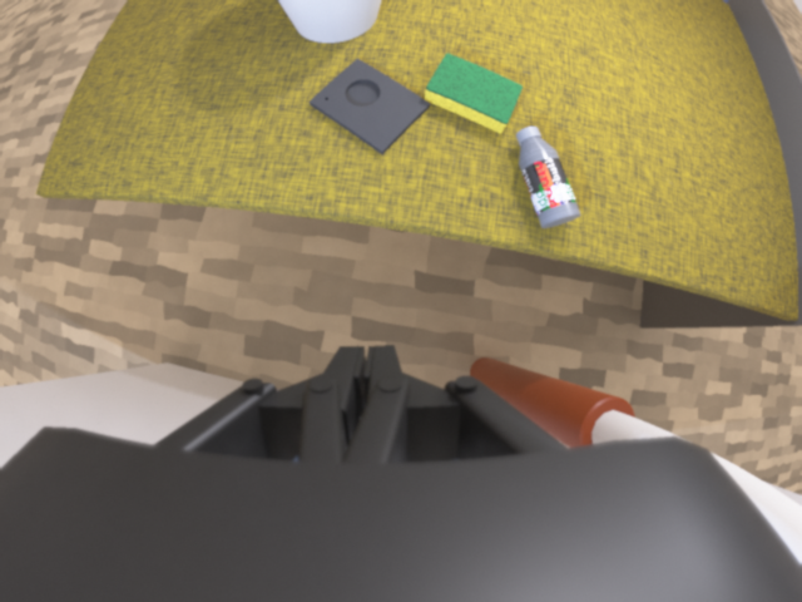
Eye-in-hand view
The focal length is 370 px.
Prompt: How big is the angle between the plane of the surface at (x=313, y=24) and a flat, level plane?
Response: ~79 deg

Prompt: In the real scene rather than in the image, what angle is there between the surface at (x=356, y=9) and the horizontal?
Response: ~79 deg

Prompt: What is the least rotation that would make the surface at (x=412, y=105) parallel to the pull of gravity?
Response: ~90 deg

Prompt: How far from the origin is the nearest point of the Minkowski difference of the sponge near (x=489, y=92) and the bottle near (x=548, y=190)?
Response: ~17 mm

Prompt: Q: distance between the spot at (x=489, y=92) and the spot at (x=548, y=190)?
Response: ~151 mm

